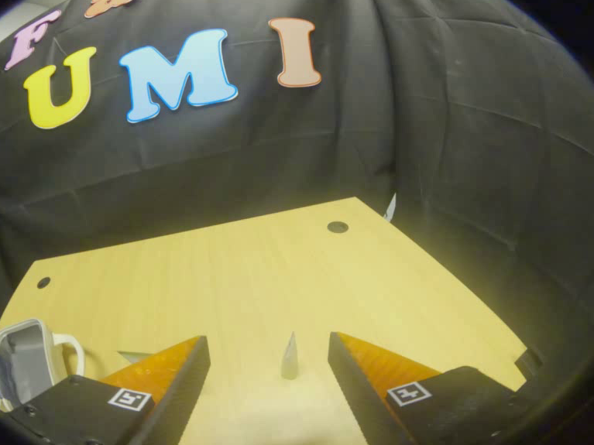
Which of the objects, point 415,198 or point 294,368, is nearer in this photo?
point 294,368

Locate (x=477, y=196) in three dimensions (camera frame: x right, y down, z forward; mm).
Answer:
(577, -95, 632)

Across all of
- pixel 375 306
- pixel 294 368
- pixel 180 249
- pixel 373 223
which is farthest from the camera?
pixel 373 223

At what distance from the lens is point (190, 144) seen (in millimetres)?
669

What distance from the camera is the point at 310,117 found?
73.3 centimetres

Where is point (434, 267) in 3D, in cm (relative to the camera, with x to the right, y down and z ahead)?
(31.3, 11.1, 49.1)

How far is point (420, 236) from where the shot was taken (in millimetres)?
873

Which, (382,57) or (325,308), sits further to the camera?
(382,57)

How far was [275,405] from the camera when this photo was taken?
249mm

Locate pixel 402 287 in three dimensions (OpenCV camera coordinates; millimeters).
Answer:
(212, 143, 448)

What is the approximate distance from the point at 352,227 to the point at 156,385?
611 millimetres

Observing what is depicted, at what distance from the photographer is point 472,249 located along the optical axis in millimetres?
684

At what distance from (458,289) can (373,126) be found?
0.662m

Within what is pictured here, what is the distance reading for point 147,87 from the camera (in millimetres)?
551

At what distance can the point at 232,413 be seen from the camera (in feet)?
0.756

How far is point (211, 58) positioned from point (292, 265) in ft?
2.341

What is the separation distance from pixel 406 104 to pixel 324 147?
1.221 ft

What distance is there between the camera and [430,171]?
768mm

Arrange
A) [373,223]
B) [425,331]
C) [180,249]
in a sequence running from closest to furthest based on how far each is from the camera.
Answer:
[425,331]
[180,249]
[373,223]

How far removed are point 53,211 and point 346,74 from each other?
1208 mm

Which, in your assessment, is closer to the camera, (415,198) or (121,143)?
(121,143)

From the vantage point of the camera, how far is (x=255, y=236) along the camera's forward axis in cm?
61.7

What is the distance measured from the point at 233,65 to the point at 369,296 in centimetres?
78.4
